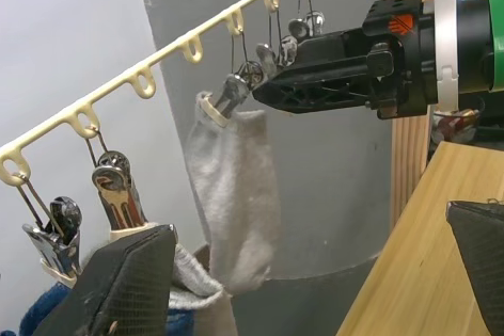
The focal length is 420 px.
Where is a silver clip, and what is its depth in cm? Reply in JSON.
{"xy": [117, 192], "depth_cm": 19.2}
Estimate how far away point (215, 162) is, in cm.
29.3
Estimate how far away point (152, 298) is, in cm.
8.9
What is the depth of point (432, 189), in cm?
52.0
